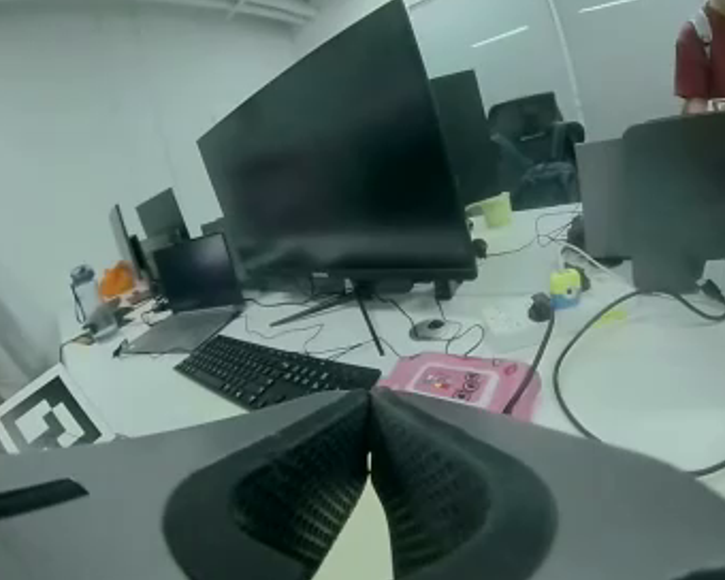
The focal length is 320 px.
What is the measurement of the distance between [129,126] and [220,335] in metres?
2.500

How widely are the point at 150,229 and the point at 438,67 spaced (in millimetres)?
2818

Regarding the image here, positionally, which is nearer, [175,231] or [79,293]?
[79,293]

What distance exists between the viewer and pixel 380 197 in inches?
17.73

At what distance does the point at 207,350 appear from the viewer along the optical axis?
65.4 centimetres

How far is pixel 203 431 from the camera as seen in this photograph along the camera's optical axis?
80 mm

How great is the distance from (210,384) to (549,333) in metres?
0.527

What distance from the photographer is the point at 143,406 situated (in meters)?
0.551

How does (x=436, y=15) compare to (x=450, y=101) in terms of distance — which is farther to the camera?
(x=436, y=15)

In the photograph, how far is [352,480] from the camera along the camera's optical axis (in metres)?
0.103

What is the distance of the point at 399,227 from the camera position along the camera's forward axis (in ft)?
1.499

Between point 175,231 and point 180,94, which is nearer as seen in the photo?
point 175,231

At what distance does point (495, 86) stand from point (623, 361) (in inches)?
114.43

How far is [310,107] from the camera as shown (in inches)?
17.53

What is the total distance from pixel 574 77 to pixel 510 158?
1702 mm

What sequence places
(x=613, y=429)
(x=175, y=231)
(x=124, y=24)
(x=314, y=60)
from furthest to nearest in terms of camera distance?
(x=124, y=24) > (x=175, y=231) > (x=314, y=60) > (x=613, y=429)

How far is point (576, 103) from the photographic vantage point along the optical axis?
208.7 centimetres

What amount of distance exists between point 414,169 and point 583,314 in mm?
306

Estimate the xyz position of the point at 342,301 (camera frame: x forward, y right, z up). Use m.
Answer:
(0.734, -0.046, -0.027)

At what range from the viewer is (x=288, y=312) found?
0.791 metres

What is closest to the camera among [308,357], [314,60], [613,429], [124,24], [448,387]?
[613,429]

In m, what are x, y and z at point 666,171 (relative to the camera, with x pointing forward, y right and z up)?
(0.312, 0.403, 0.138)

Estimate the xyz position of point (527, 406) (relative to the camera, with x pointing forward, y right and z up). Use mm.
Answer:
(316, 170, -126)
